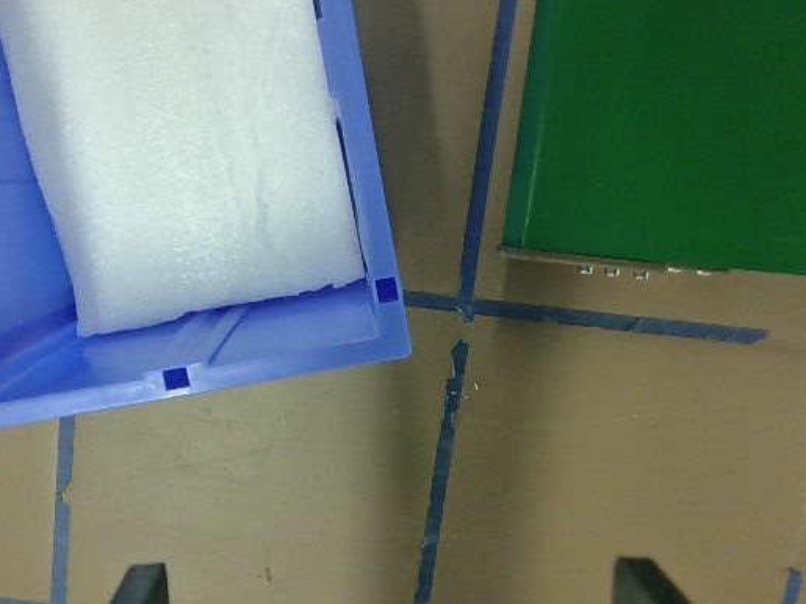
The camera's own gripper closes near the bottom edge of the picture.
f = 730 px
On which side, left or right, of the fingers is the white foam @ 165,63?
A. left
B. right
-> A
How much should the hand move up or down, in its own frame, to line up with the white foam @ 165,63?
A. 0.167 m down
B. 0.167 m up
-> B
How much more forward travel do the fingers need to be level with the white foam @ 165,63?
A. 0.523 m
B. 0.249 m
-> B
